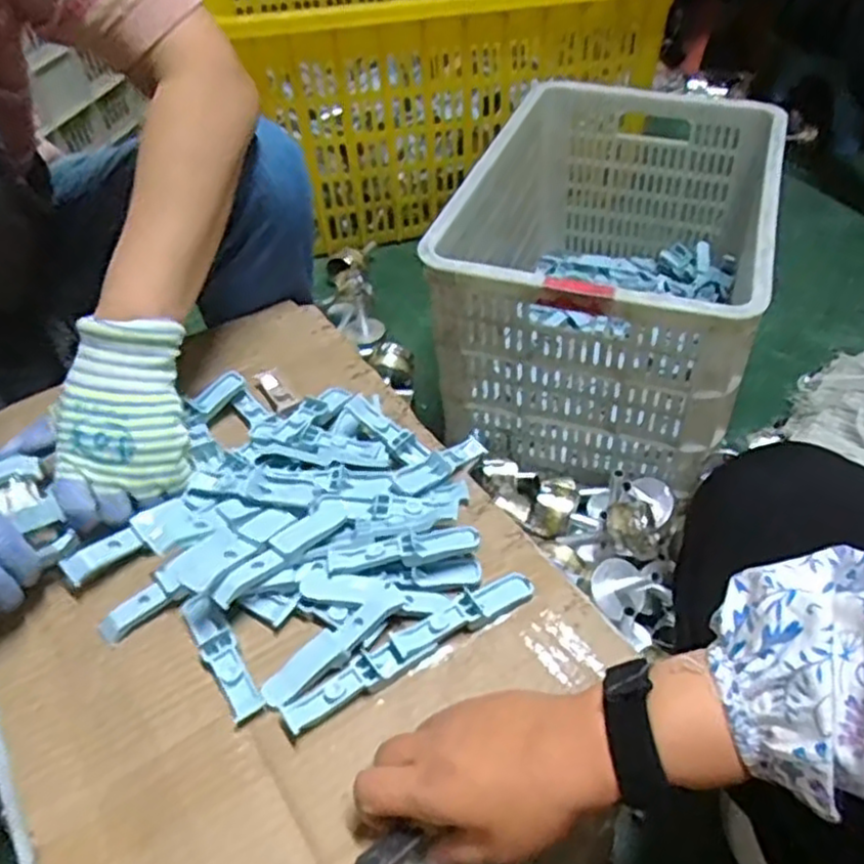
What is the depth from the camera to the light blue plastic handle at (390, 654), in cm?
46.2
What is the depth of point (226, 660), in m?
0.45
